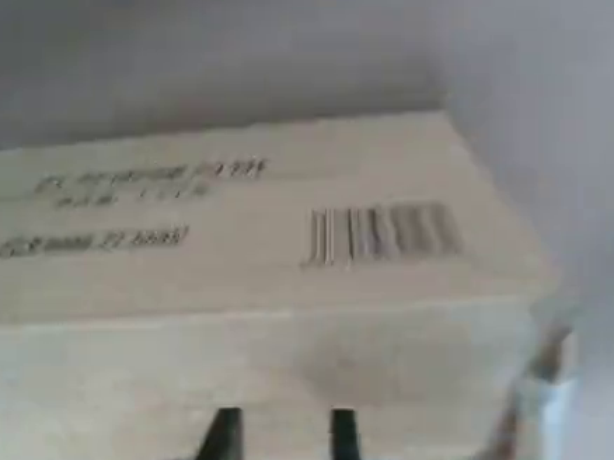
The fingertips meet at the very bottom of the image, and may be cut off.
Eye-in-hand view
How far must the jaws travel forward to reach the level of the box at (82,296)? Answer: 0.3 in
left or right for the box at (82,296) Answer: Left
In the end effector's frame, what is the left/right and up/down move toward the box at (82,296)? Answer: Left: 2.4 in, up: 1.6 in
